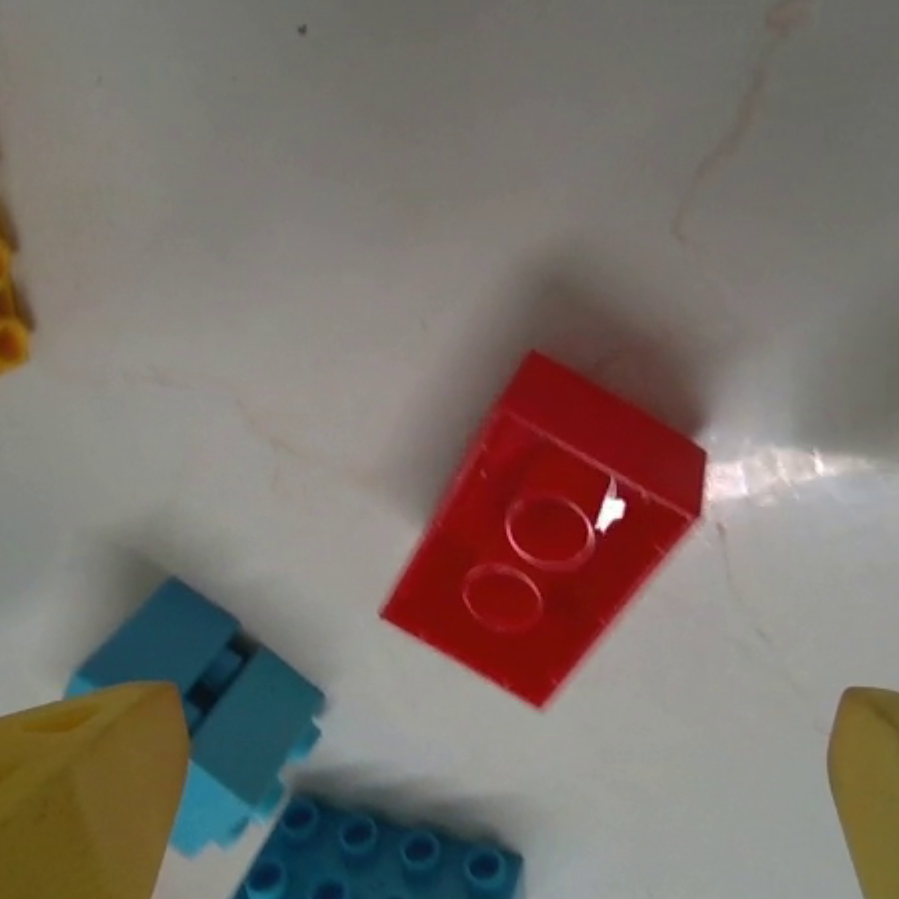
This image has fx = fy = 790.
Question: Would a 0.062 m slot accommodate the red lego widthwise?
(A) Yes (B) No
Answer: A

Question: Estimate how far the red lego seen at (571, 495) lies from the blue brick seen at (335, 865) in the physical scene.
(A) 0.08 m (B) 0.13 m
Answer: B

Question: Which is the far one, the red lego or the blue brick seen at (335, 865)?
(A) the red lego (B) the blue brick
Answer: B

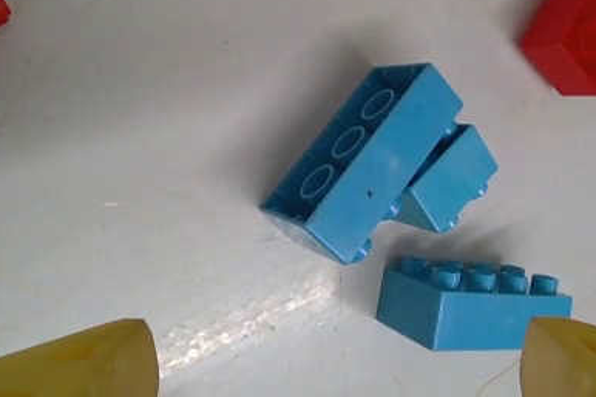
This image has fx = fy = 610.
Question: Would a 0.05 m slot accommodate the blue lego seen at (453, 306) widthwise?
(A) No (B) Yes
Answer: B

Question: Estimate how far the blue lego seen at (453, 306) lies from the blue brick seen at (459, 167) in the physical scene.
(A) 0.09 m (B) 0.02 m (C) 0.04 m (D) 0.01 m
Answer: C

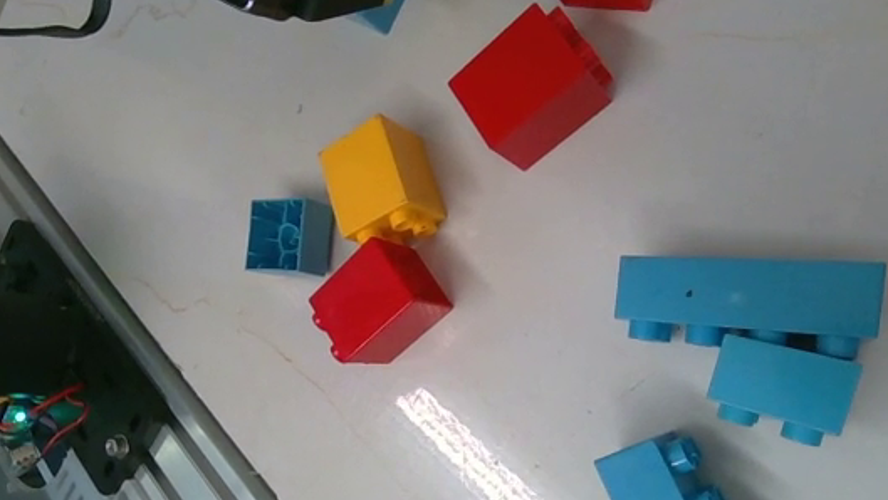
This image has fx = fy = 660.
Question: Would a 0.03 m slot accommodate the yellow brick seen at (378, 171) widthwise?
(A) No (B) Yes
Answer: A

Question: Estimate how far the red block seen at (539, 83) lies from the yellow brick seen at (378, 171) in the physical scene.
(A) 0.14 m (B) 0.59 m (C) 0.07 m (D) 0.28 m
Answer: C

